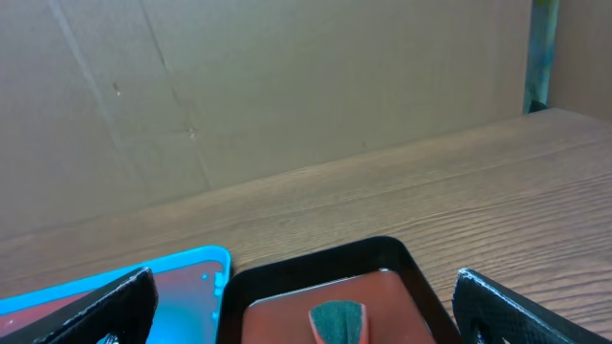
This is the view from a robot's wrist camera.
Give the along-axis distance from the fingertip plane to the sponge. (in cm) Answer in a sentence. To be level with the sponge, the gripper must still advance 11.9cm.
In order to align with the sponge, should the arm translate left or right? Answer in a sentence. In the photo, the sponge is found to the right of the gripper.
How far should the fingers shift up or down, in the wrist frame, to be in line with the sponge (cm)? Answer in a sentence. Relative to where the jaws point in the wrist view, the sponge is 15.5cm down.
